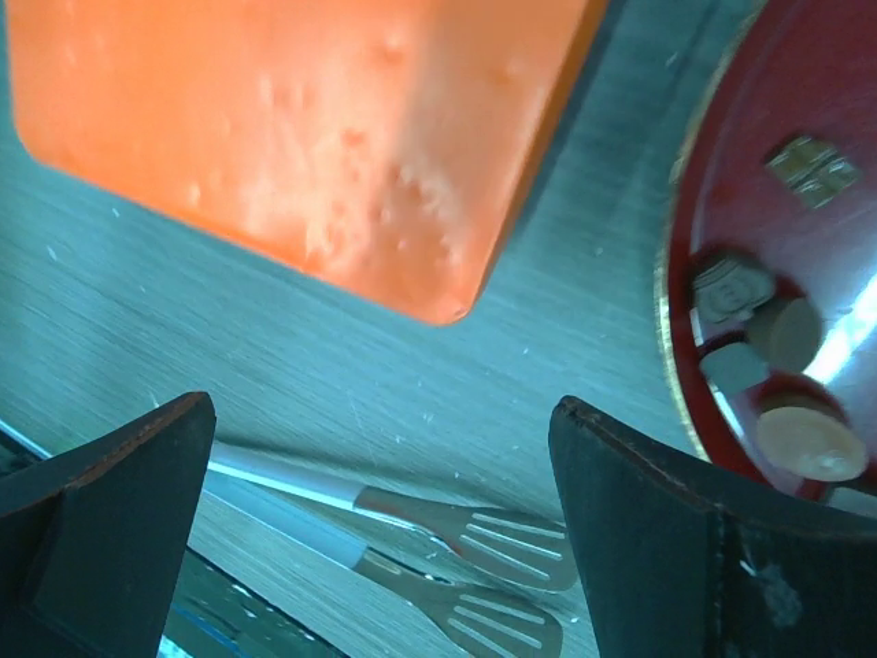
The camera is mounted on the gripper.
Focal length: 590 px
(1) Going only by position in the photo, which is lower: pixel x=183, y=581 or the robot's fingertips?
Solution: pixel x=183, y=581
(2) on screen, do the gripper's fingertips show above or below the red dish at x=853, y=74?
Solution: below
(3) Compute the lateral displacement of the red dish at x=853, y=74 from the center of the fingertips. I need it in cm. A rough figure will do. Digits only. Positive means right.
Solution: 15
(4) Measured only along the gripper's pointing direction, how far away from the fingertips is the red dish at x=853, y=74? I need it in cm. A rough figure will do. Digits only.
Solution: 10
